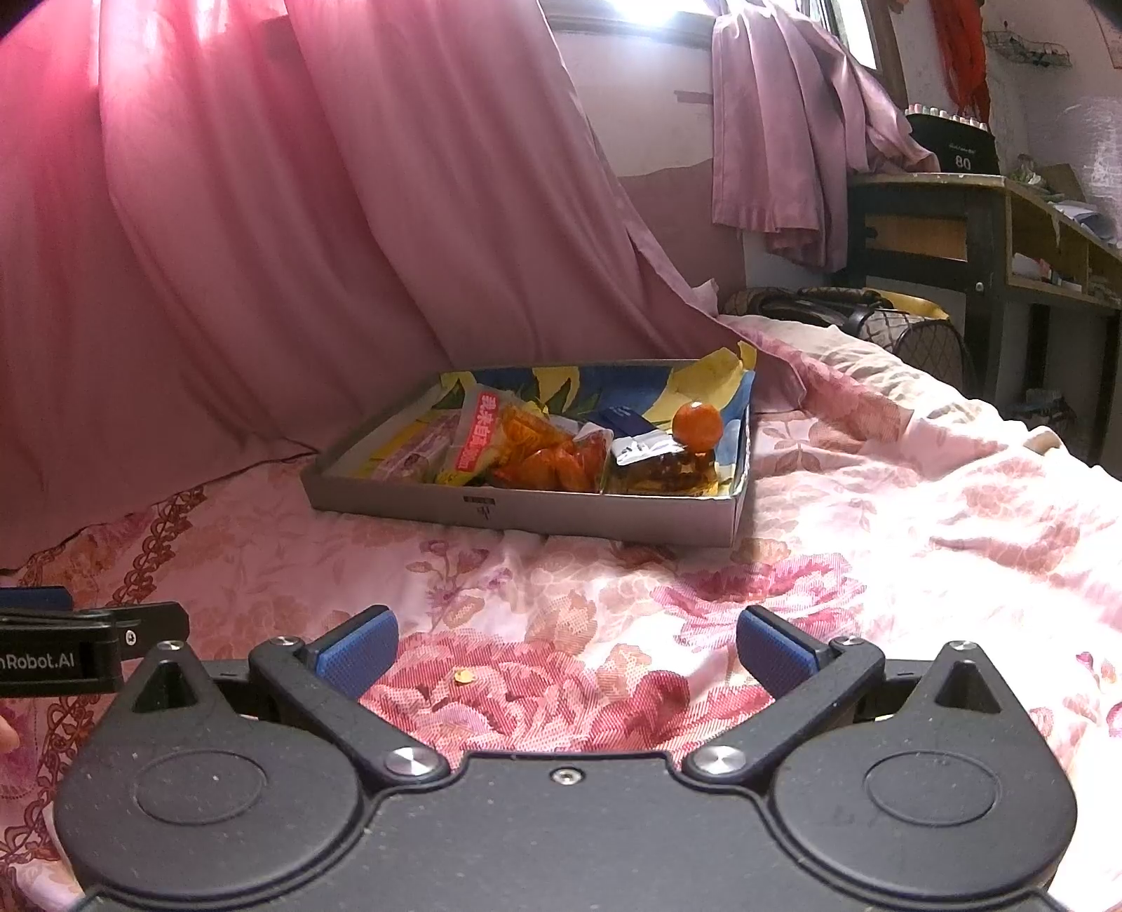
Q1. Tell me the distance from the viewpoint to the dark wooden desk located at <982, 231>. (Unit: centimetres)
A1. Approximately 49.9 cm.

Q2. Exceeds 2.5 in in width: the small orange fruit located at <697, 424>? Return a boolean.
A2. False

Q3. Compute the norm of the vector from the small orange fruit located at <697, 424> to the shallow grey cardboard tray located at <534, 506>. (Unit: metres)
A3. I'd say 0.118 m.

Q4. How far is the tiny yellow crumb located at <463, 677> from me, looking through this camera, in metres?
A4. It's 0.247 m away.

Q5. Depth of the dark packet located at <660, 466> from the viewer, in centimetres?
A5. Maybe 33.4 cm.

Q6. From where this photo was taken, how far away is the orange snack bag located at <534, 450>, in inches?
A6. Looks like 14.1 in.

